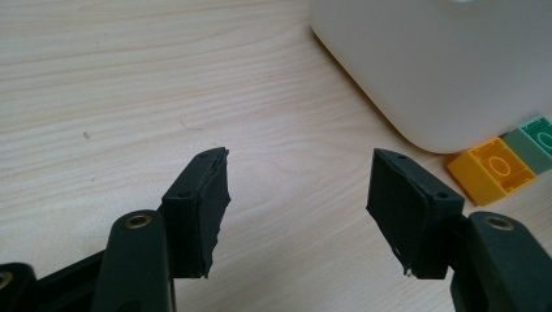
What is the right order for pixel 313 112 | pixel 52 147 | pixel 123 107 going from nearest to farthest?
1. pixel 52 147
2. pixel 123 107
3. pixel 313 112

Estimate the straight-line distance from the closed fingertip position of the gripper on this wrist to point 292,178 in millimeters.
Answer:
50

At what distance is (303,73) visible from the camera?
0.213m

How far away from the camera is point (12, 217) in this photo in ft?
0.417

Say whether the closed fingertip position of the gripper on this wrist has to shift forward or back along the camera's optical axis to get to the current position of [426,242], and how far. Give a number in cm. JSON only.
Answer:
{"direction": "back", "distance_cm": 4.5}

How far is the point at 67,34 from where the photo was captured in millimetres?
193

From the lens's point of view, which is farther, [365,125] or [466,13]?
[365,125]

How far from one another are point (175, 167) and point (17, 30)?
5.93 inches

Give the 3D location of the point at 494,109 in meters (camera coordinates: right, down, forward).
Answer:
(0.114, -0.024, 0.146)

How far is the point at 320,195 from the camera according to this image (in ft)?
0.528

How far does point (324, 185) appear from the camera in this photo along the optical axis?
0.165 meters

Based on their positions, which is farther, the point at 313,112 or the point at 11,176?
the point at 313,112

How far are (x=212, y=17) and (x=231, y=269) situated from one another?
0.196m

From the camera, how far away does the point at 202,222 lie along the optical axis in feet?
0.241

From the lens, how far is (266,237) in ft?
0.469

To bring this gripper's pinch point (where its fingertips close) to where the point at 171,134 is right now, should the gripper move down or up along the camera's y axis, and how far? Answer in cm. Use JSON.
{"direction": "up", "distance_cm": 2.0}

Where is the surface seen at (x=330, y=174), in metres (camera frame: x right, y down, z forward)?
(0.032, 0.011, 0.169)

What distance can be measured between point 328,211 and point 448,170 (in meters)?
0.092

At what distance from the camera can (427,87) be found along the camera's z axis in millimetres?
156

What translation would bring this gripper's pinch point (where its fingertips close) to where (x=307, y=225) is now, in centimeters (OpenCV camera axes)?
(0.7, 2.9, 3.6)

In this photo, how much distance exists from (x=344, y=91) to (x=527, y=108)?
0.347ft

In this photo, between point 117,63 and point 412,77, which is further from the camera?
point 117,63

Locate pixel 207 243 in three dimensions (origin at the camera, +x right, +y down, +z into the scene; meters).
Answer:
(-0.019, 0.024, 0.077)

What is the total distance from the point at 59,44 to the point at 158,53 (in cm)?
6.3

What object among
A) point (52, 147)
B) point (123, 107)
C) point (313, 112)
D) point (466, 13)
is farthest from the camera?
point (313, 112)

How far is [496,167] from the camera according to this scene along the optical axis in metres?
0.172
